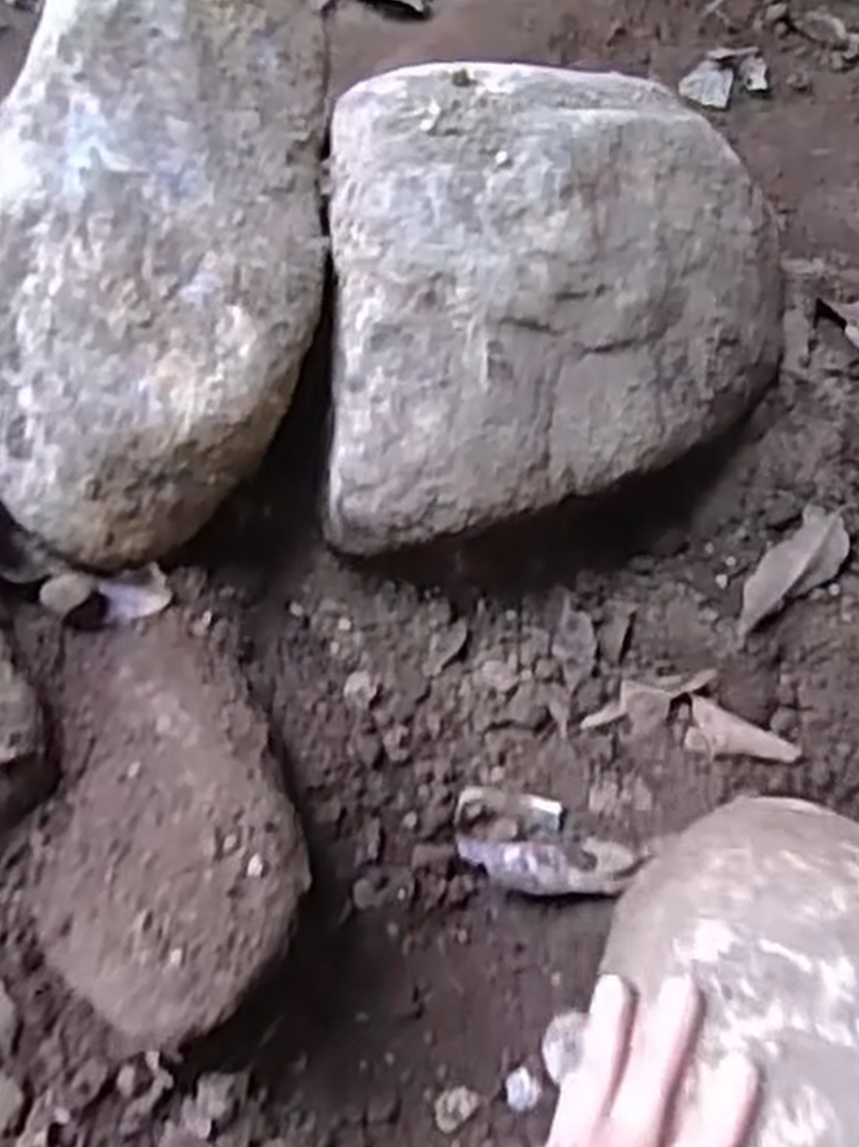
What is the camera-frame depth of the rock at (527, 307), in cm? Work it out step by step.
Edge pixels: (482, 62), (482, 531)
Physical span across the line of sight: about 22.3 cm
Span in the image = 531 - 62 = 469 px
Focal length: about 1220 px
Depth = focal length * physical span / span in the image = 1220 * 22.3 / 469 = 58.0 cm
